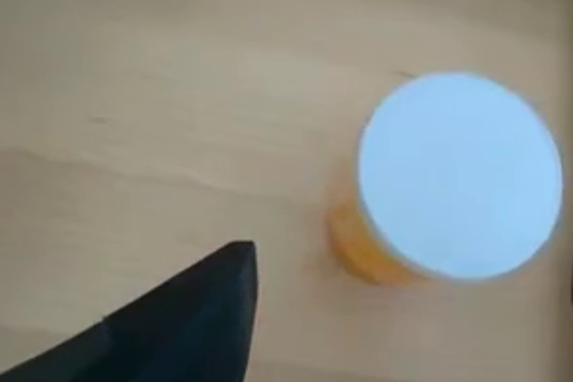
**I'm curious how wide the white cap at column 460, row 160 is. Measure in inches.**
1.8 inches

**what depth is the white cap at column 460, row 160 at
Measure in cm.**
13.4 centimeters

